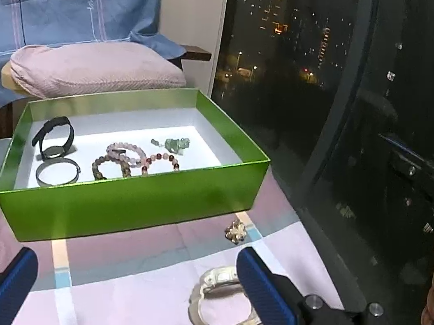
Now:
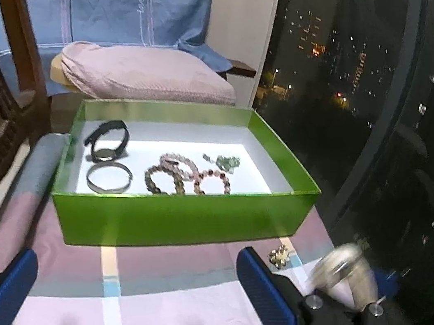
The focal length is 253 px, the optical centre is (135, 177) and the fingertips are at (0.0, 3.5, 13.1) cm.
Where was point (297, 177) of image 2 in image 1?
[247, 149]
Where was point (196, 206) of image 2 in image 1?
[145, 190]
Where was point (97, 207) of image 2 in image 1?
[44, 202]
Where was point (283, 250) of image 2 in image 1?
[238, 225]
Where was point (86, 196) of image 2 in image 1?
[30, 191]
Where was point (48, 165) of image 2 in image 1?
out of view
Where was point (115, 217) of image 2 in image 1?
[63, 209]
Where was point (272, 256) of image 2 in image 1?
[227, 232]
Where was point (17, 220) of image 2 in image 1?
out of view
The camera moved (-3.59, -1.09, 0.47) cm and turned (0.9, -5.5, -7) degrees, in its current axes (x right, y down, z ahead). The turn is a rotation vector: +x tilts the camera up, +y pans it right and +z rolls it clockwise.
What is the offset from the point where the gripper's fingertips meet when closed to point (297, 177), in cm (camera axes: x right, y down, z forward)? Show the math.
In image 1: (247, 149)
Lens distortion: too large to triangulate
Depth by eye ≈ 26.4 cm
Right of the camera ≈ 19.8 cm
Down from the camera ≈ 0.0 cm
Offset = (right, down, depth) - fingertips = (19.8, 0.0, 26.4) - (0.0, 3.5, 13.1) = (19.8, -3.5, 13.3) cm
Would closing now pinch that exact spot? no
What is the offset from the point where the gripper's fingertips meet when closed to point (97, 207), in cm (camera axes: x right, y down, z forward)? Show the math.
In image 1: (44, 202)
Lens distortion: too large to triangulate
Depth by eye ≈ 21.4 cm
Right of the camera = (x - centre x) * depth / focal length = (97 - 135) * 21.4 / 253 = -3.2 cm
Down from the camera = (y - centre y) * depth / focal length = (207 - 177) * 21.4 / 253 = 2.5 cm
Offset = (right, down, depth) - fingertips = (-3.2, 2.5, 21.4) - (0.0, 3.5, 13.1) = (-3.2, -1.0, 8.3) cm
Would closing now pinch that exact spot? no
